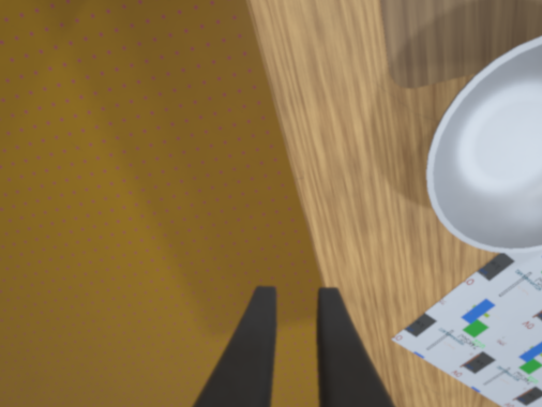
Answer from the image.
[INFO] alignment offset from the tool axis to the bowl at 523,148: 12.1 centimeters to the right, then 0.4 centimeters up
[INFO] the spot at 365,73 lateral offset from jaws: 3.3 centimeters to the right
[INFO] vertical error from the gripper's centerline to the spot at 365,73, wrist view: 4.2 centimeters up
